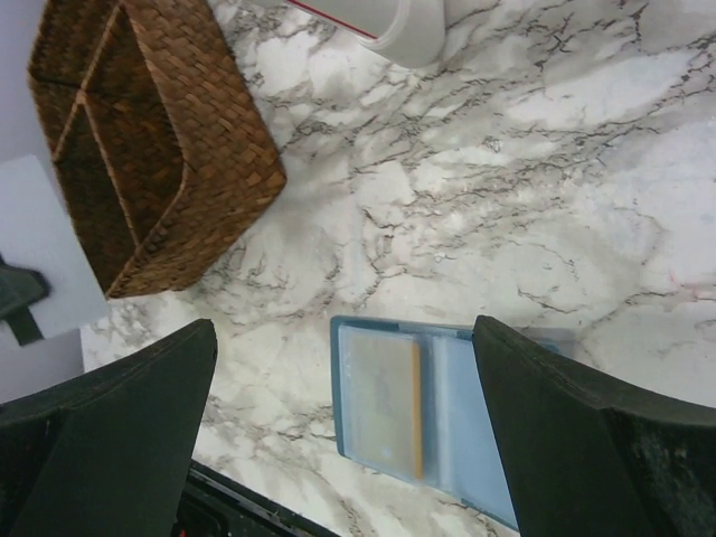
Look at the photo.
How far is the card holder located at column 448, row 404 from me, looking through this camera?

0.253 meters

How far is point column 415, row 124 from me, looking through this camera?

0.260 meters

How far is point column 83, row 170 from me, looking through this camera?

0.422 meters

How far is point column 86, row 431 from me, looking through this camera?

0.078 meters

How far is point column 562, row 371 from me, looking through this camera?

0.094 meters

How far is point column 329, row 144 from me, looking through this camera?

0.302 meters

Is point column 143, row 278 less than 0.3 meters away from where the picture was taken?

No

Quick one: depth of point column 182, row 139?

0.271 meters

